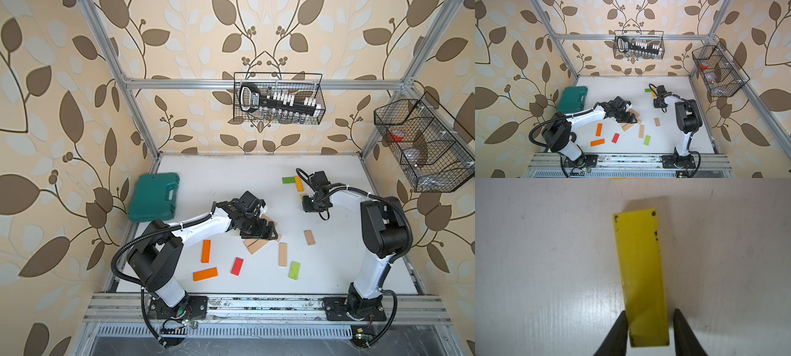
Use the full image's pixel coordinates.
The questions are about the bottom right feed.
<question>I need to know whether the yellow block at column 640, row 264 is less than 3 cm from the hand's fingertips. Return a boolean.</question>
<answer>False</answer>
